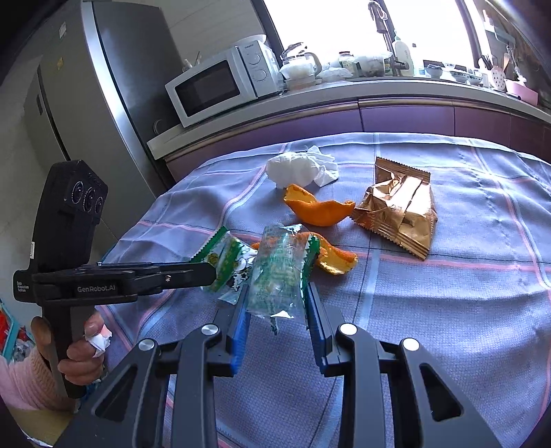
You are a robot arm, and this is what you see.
What distance is pixel column 189, row 159 from the camera at? Measure in inches.
27.3 inches from the camera.
Who's closer to the camera, pixel column 130, row 130 or pixel column 114, row 252?
Pixel column 114, row 252 is closer to the camera.
In this picture, how far from the camera is pixel column 151, row 212? Measure in inches.
Approximately 13.8 inches.
please estimate depth for pixel column 311, row 387
Measure in inches.
About 3.8 inches.
Can you see whether pixel column 352, row 374 or pixel column 329, row 247 is farther from the camera?
Pixel column 329, row 247 is further.
